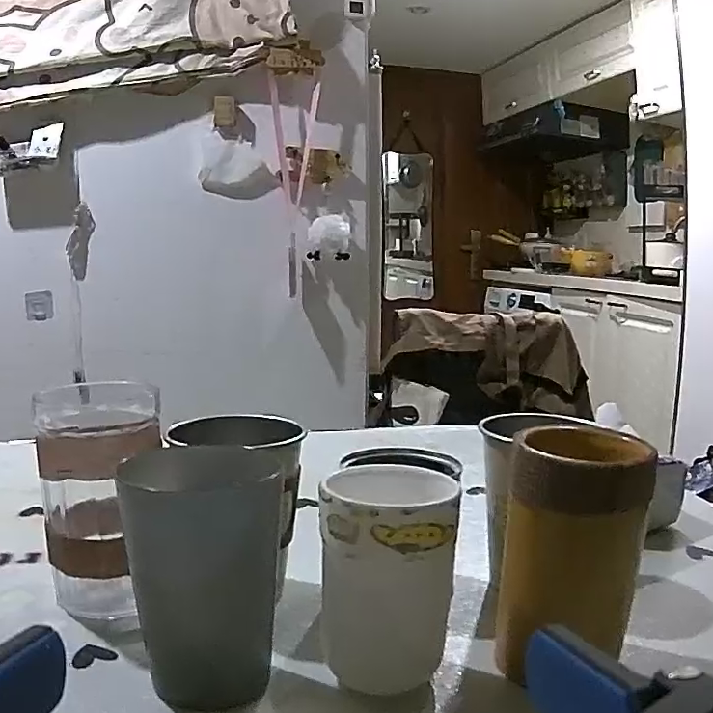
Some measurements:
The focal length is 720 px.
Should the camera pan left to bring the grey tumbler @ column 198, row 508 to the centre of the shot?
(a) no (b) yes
(b)
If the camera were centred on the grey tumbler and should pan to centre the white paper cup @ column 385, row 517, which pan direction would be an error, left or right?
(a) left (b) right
(a)
